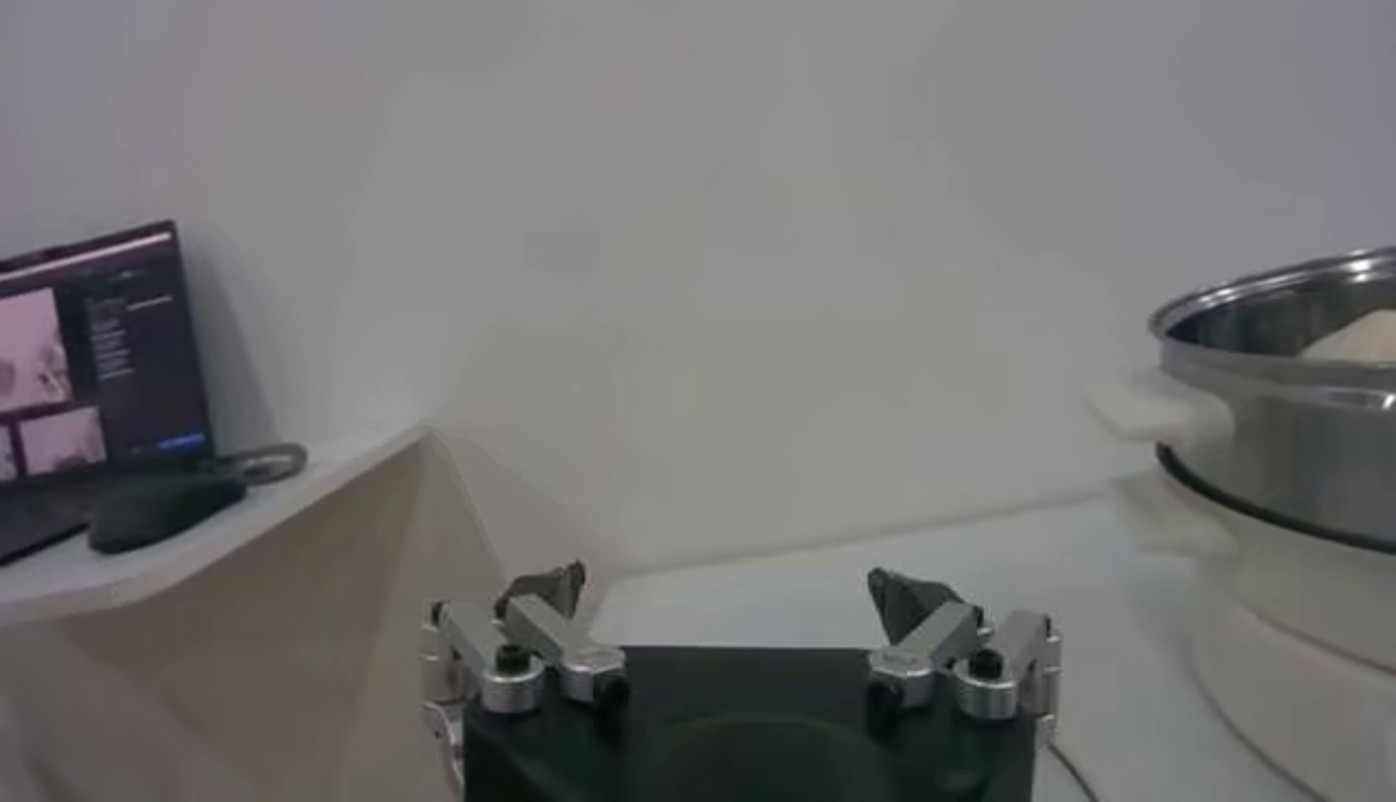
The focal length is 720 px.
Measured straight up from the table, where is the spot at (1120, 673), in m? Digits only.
0.000

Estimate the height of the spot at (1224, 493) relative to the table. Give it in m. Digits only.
0.142

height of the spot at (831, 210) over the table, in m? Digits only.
0.313

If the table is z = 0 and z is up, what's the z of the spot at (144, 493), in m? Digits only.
0.236

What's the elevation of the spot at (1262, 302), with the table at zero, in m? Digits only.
0.197

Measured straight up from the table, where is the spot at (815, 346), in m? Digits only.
0.193

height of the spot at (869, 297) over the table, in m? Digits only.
0.227

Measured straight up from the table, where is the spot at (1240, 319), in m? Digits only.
0.191

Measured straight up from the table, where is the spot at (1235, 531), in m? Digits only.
0.128

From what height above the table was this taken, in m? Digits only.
0.305

